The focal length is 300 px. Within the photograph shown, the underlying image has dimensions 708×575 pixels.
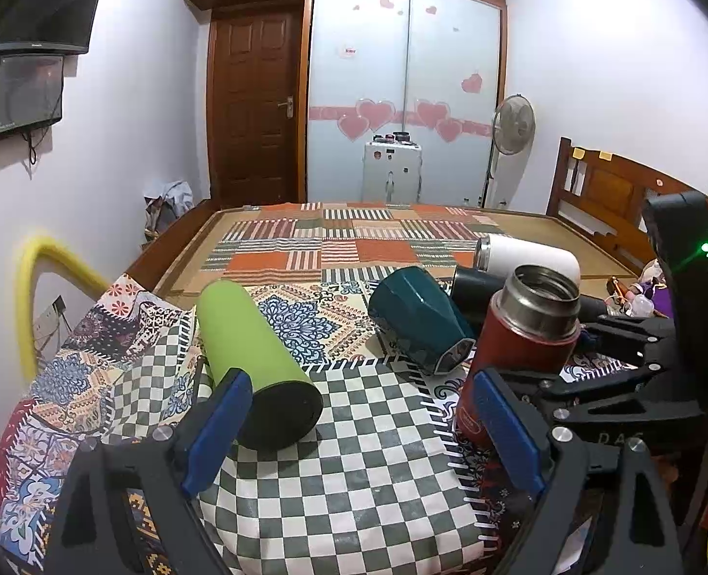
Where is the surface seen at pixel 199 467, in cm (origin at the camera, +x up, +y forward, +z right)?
(-5.0, 6.3, -4.3)

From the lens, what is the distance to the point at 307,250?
36.12 inches

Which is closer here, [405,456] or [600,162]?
[405,456]

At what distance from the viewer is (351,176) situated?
2109 mm

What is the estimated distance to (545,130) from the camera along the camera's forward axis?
1470mm

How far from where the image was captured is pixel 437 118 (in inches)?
75.25

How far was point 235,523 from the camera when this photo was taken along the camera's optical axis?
0.126 m

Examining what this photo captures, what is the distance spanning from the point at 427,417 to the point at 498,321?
0.109m

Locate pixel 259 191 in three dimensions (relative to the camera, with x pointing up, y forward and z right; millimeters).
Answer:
(895, 2614, -889)

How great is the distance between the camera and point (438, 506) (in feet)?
0.481

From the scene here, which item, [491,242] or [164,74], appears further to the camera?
[164,74]

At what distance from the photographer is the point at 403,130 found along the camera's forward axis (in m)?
1.952

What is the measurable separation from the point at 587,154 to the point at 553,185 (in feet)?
1.132

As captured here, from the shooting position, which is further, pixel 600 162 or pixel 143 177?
pixel 143 177

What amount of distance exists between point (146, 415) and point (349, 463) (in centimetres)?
20.6

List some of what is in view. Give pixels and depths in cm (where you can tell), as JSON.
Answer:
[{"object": "bed", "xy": [363, 239], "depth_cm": 100.8}, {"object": "teal cup", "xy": [419, 319], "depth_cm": 24.0}, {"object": "green cup", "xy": [256, 351], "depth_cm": 19.0}, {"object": "yellow tube", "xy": [24, 300]}]

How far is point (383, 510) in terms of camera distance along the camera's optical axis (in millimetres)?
147

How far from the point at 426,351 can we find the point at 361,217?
1.038 meters
